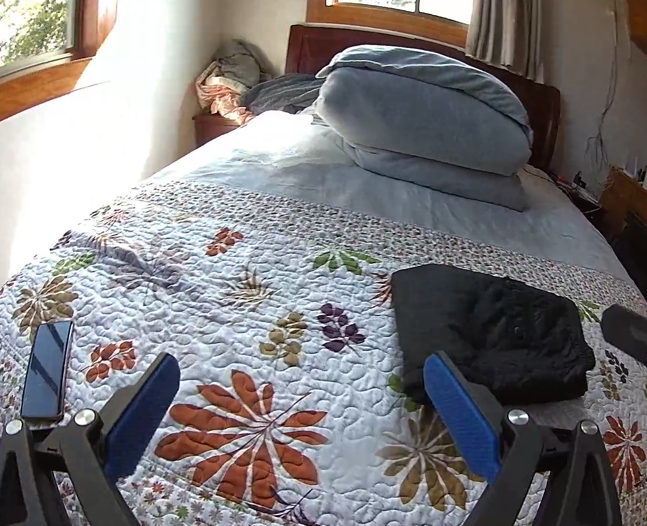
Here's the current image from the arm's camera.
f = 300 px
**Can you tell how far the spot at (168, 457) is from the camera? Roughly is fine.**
22 centimetres

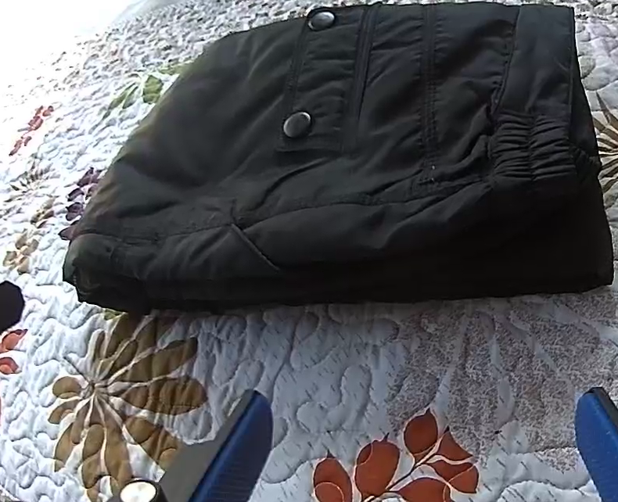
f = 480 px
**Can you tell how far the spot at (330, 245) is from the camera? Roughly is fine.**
21 centimetres

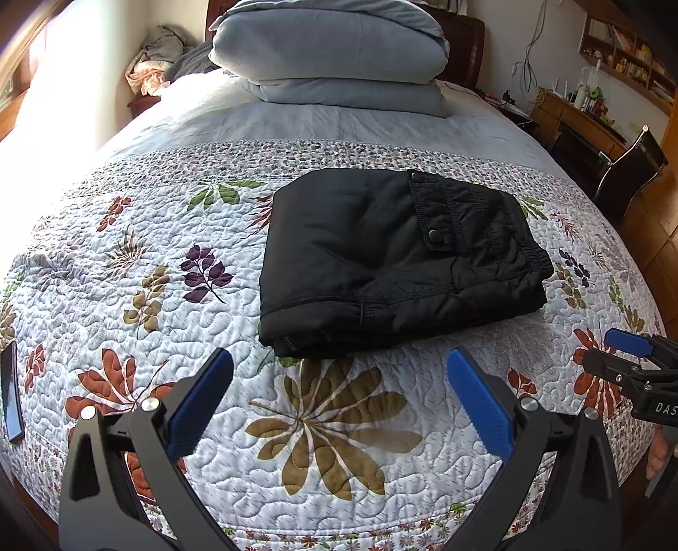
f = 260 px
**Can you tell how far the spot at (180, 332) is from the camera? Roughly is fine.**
23 centimetres

